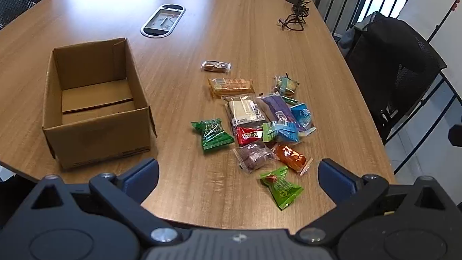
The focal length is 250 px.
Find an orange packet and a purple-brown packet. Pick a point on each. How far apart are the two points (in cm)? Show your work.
Orange packet: at (289, 154), depth ~ 41.9 cm
Purple-brown packet: at (255, 158), depth ~ 39.8 cm
Offset across the image ~ 5.9 cm
Depth offset = 41.9 - 39.8 = 2.1 cm
Distance = sqrt(offset across the image**2 + depth offset**2) = sqrt(5.9**2 + 2.1**2) = 6.3 cm
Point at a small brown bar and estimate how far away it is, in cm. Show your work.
Pixel: (216, 66)
Edge pixels: (201, 65), (231, 67)
Span in the image = sqrt((231 - 201)**2 + (67 - 65)**2) = 30 px
Physical span ~ 6.9 cm
Distance from the camera = focal length * physical span / span in the image = 250 * 6.9 / 30 = 57.5 cm
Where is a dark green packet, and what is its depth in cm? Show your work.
Pixel: (211, 135)
Edge pixels: (206, 120), (219, 148)
Span in the image = sqrt((219 - 206)**2 + (148 - 120)**2) = 31 px
Physical span ~ 5.4 cm
Distance from the camera = focal length * physical span / span in the image = 250 * 5.4 / 31 = 43.5 cm
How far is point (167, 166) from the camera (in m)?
0.38
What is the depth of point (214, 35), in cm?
72.6
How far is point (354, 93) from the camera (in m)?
0.65
